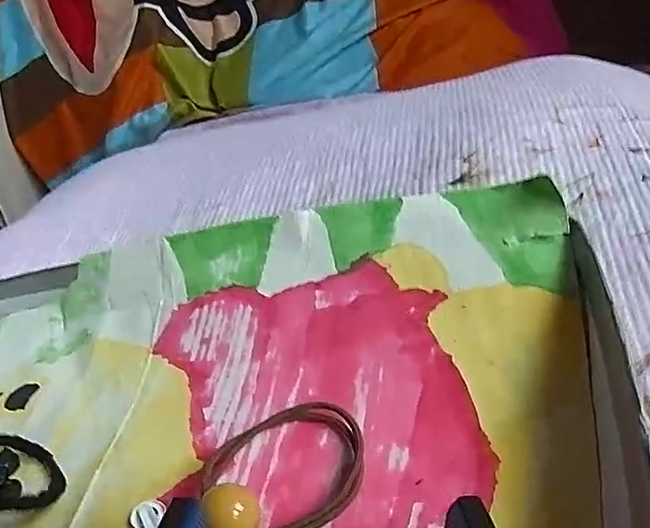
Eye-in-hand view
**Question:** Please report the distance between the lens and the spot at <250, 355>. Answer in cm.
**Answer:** About 22.9 cm.

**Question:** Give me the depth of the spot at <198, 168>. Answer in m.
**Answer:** It's roughly 0.427 m from the lens.

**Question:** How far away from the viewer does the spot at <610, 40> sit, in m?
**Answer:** 1.266 m or so.

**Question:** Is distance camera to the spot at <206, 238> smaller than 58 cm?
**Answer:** Yes

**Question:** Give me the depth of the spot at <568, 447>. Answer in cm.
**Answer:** Estimated at 15.4 cm.

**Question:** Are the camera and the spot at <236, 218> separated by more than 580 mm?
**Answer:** No

